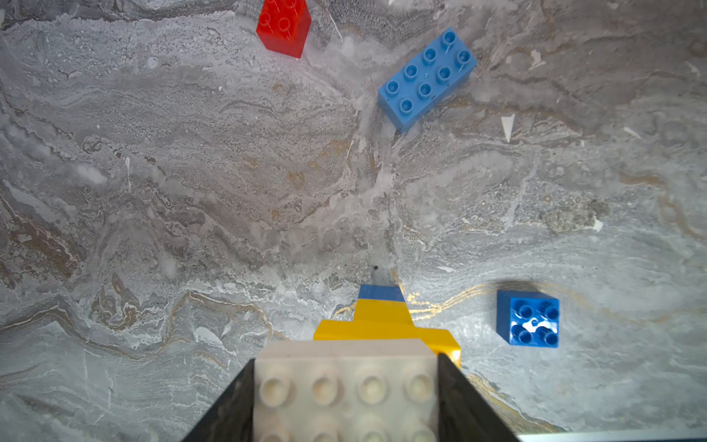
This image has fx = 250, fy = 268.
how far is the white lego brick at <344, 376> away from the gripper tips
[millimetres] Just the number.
20

